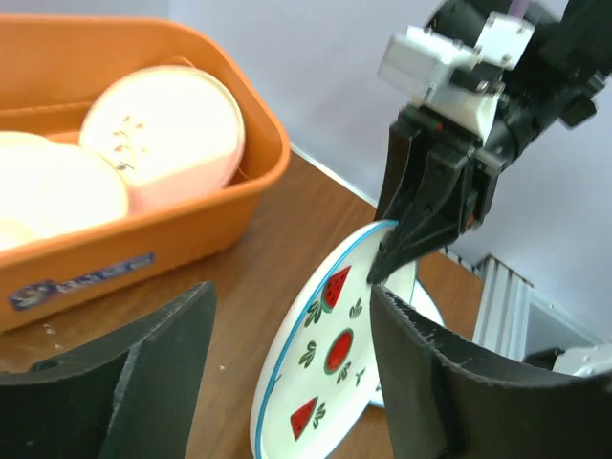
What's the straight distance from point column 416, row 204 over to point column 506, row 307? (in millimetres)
472 millimetres

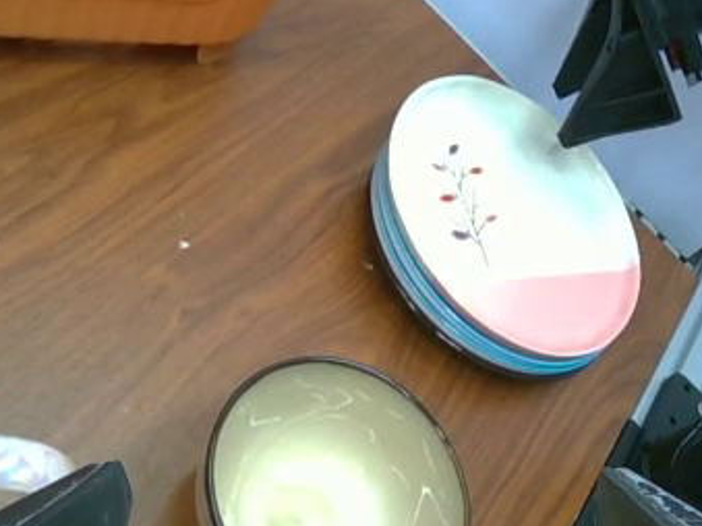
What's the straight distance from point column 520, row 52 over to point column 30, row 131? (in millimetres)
466 millimetres

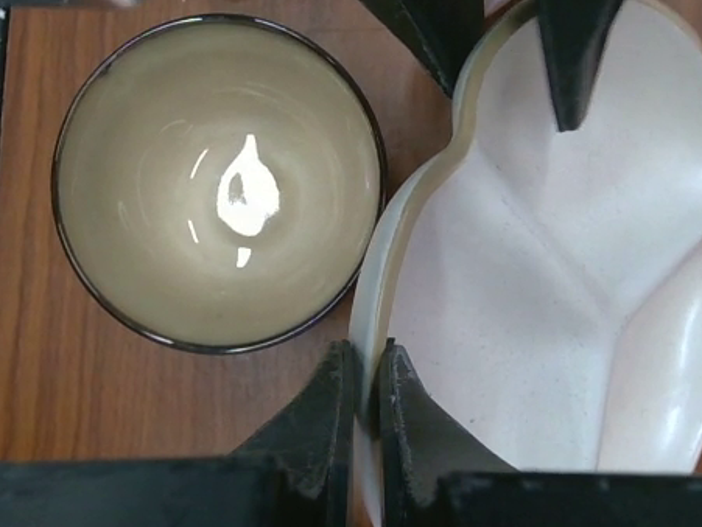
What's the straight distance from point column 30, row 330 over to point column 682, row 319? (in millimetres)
298 millimetres

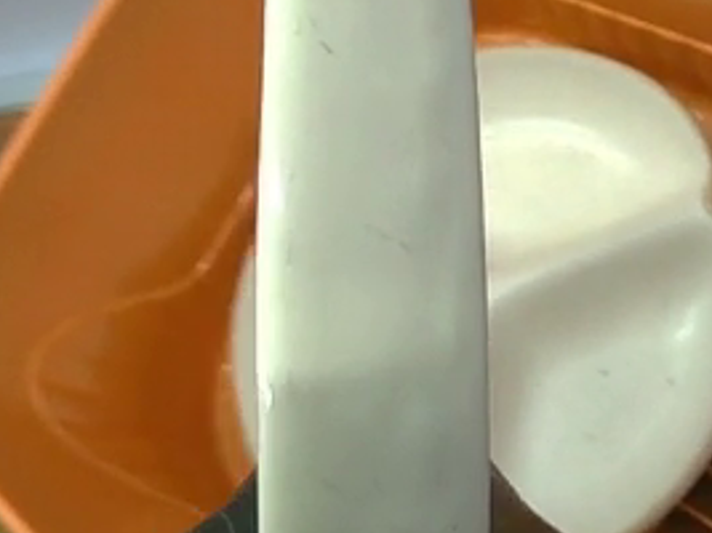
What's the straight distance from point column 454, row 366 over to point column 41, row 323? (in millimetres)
359 millimetres

